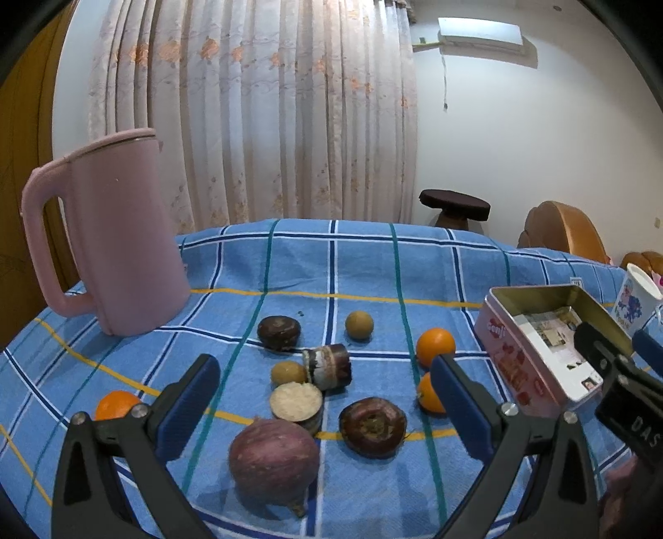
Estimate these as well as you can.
estimated 3D distance, the large purple fruit @ (274, 458) to the tall pink jug @ (112, 232)	24.0 centimeters
distant one of the blue checked tablecloth @ (365, 265), the dark round fruit @ (372, 426)	the blue checked tablecloth
depth of the surface at (443, 476)	11.2 centimeters
